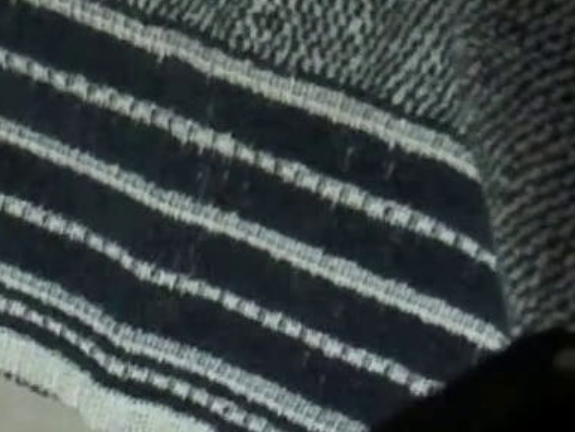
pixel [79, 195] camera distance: 31 cm
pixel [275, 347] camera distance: 30 cm
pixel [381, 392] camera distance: 29 cm
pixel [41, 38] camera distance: 30 cm
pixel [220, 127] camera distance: 28 cm
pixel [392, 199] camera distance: 27 cm
